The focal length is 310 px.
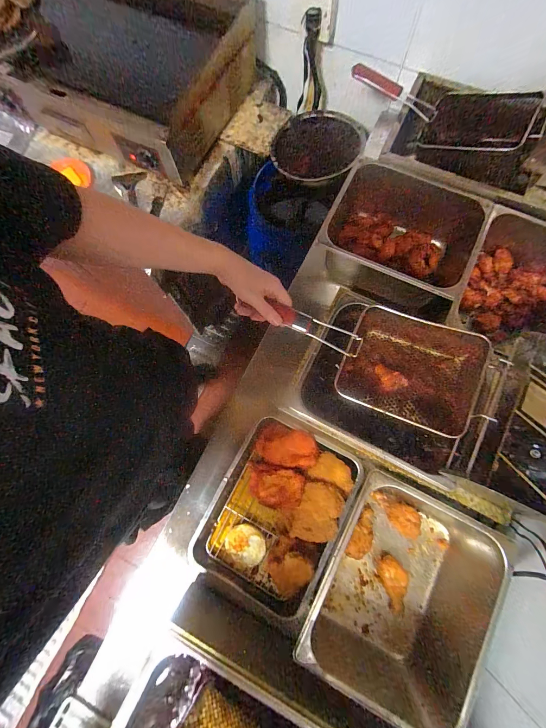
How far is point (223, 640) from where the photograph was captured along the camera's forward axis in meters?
0.553

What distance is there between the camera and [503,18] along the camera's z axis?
73.2cm

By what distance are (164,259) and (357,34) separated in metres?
0.881

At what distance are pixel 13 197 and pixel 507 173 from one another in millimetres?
865

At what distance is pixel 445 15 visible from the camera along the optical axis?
750mm

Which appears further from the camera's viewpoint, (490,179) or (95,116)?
(95,116)

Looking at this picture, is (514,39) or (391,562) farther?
(514,39)

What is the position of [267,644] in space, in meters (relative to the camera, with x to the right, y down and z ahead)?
(-0.010, 0.496, 0.544)

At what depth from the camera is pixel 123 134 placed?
80.4 centimetres

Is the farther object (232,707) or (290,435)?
(290,435)

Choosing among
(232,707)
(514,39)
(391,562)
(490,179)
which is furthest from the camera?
(514,39)

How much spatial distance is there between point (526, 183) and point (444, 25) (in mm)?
495

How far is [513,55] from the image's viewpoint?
0.777 meters

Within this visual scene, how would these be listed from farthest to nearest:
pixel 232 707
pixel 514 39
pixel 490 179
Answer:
1. pixel 514 39
2. pixel 490 179
3. pixel 232 707

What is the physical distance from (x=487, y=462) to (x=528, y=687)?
0.303 m

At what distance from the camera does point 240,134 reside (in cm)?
92.2

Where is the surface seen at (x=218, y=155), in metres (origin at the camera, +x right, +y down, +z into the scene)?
(-0.158, -0.605, 0.891)

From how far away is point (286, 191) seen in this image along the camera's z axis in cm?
92.7

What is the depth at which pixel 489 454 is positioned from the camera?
46.5 cm

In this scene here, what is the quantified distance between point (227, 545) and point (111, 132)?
1.061 metres

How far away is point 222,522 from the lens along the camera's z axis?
2.156ft

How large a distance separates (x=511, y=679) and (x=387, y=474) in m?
0.310

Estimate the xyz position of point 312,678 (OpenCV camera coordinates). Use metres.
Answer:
(0.064, 0.513, 0.501)
